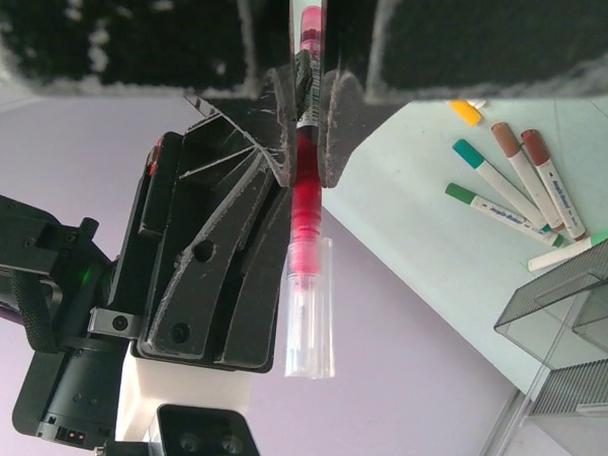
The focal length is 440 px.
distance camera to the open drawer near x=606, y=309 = 38.0 cm
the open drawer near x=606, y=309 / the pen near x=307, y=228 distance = 36.9 cm
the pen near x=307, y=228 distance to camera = 13.2 cm
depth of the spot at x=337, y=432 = 68.3 cm
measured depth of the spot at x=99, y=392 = 21.9 cm
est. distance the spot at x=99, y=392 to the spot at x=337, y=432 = 54.4 cm
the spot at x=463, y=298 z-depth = 63.7 cm
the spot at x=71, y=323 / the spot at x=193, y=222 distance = 11.9 cm
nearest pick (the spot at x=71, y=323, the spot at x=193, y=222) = the spot at x=193, y=222
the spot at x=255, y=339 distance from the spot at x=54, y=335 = 13.3 cm
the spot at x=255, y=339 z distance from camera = 18.1 cm
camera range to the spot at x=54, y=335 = 24.0 cm
